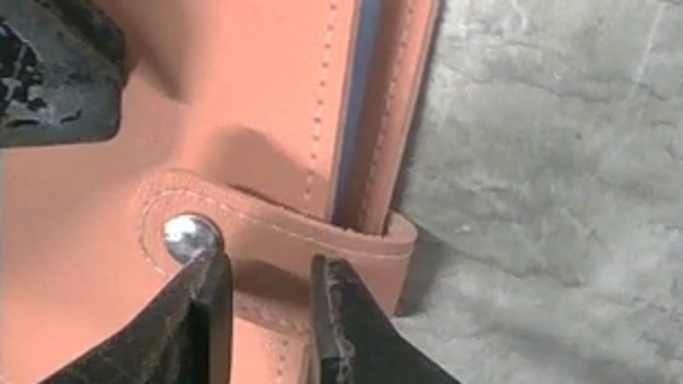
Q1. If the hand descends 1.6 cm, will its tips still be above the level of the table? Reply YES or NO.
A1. YES.

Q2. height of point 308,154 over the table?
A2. ~1.5 cm.

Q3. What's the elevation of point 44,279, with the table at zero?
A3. ~1.6 cm.

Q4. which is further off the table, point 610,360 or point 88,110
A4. Point 88,110.

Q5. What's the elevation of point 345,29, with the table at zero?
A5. ~1.5 cm.

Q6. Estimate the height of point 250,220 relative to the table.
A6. ~1.8 cm.

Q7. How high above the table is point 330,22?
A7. ~1.5 cm.

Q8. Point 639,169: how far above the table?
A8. ~0.0 cm.

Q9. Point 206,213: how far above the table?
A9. ~1.8 cm.

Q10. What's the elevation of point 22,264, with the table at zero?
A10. ~1.5 cm.

